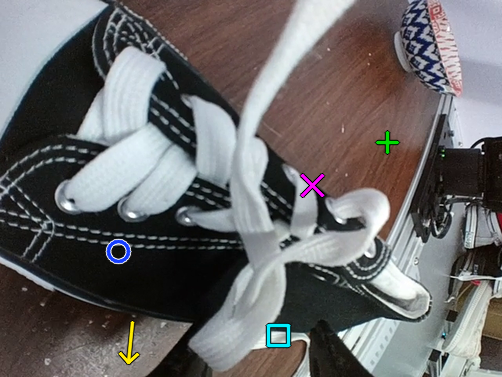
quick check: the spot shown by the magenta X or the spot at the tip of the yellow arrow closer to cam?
spot shown by the magenta X
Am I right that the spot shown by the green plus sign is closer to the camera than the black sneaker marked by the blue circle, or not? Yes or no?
no
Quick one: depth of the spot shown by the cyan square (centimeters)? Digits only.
13.8
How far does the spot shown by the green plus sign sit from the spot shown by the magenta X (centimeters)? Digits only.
18.0
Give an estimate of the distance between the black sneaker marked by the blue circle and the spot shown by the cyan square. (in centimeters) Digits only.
10.9
